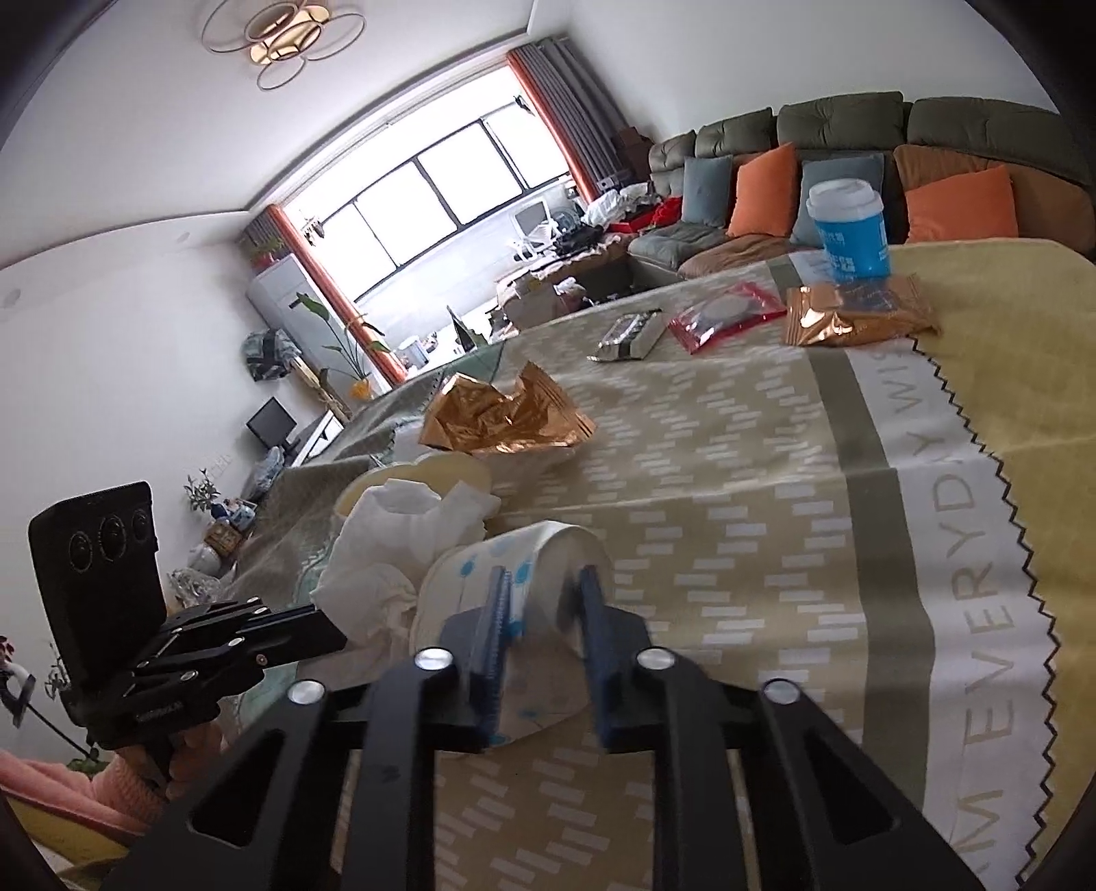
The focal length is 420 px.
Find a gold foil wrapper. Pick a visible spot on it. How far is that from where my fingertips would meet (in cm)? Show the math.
Where the fingertips would meet: at (546, 587), depth ≈ 12.9 cm
Gold foil wrapper: at (507, 417), depth ≈ 25.2 cm
Ahead = object depth − fingertip depth = 25.2 − 12.9 = 12.3 cm
Right of the fingertips ≈ -2.2 cm
Down from the fingertips ≈ -6.9 cm
Distance = √(ahead² + right² + down²) = √(12.3² + (-2.2)² + (-6.9)²) = 14.3 cm
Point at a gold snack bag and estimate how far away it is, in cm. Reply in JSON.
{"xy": [855, 314], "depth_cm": 17.8}
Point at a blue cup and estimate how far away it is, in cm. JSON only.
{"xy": [850, 234], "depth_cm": 18.3}
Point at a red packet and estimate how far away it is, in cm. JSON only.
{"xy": [727, 314], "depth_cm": 26.2}
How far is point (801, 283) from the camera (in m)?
0.245
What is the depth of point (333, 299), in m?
3.186
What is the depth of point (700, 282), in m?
0.309
